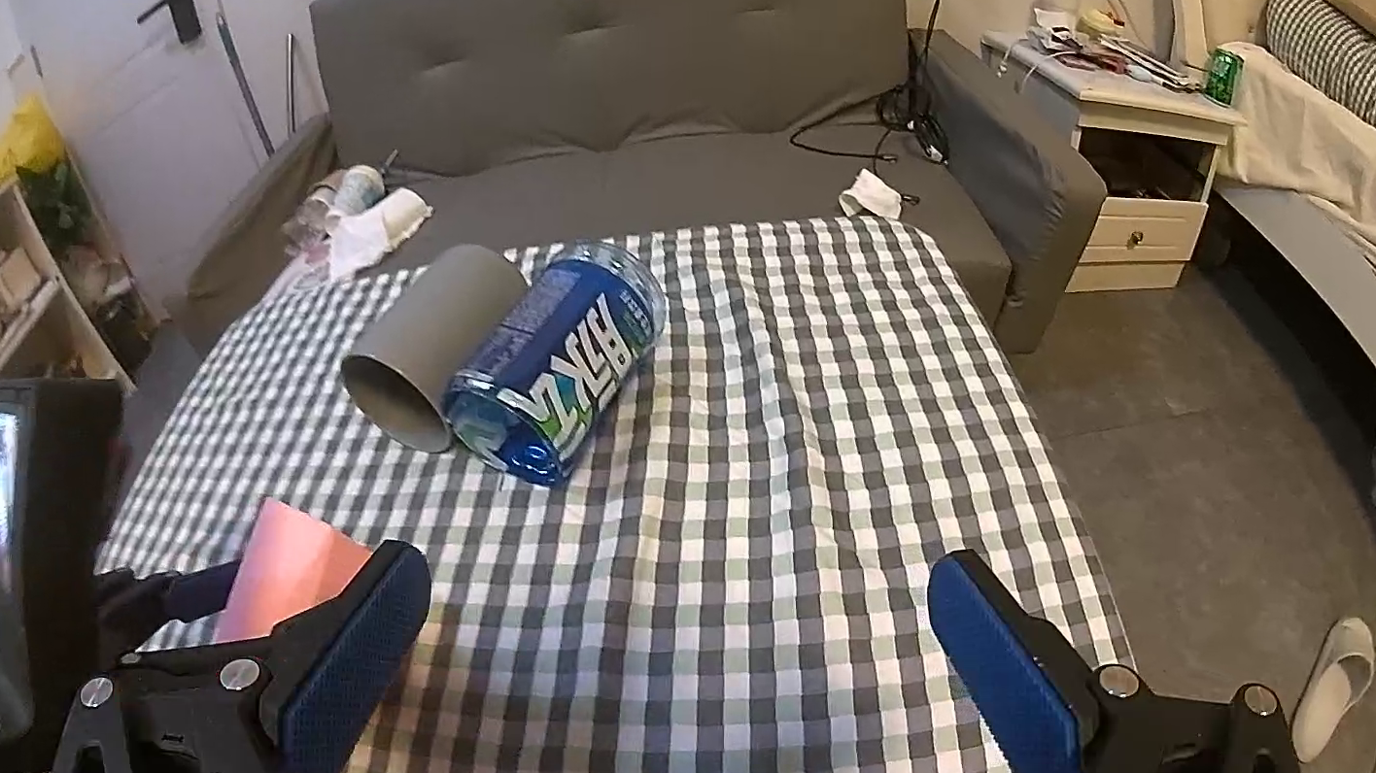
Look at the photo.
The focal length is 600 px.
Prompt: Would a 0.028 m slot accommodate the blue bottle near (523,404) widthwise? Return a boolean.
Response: false

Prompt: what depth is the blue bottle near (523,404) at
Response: 23.0 cm

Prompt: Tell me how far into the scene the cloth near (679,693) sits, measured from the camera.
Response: 19.7 cm

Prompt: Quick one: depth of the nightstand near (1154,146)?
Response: 99.9 cm

